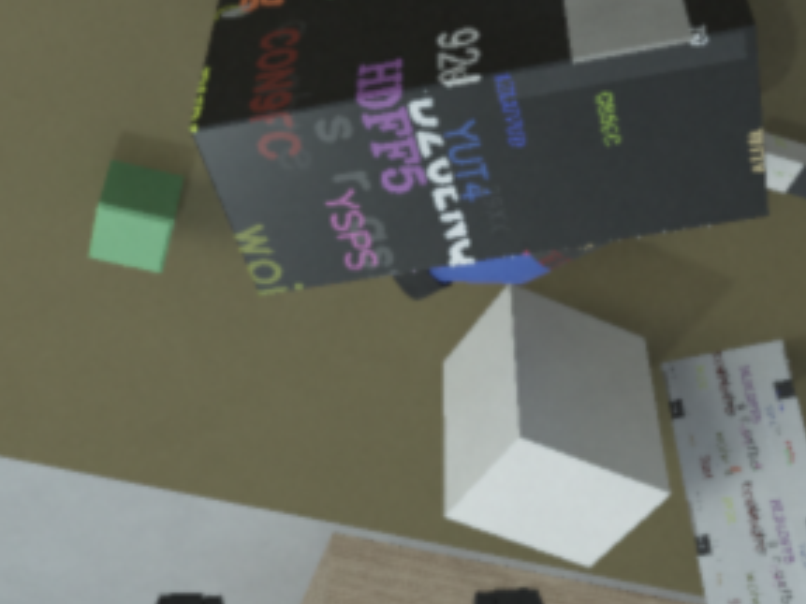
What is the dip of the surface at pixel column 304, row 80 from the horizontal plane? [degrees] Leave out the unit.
90
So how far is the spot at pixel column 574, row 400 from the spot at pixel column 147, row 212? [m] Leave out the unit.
0.179
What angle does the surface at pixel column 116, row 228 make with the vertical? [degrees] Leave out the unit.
89
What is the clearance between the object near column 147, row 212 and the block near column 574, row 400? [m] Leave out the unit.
0.134
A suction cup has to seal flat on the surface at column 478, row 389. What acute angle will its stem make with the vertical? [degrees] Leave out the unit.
90
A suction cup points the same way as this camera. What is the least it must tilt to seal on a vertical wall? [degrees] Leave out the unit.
45
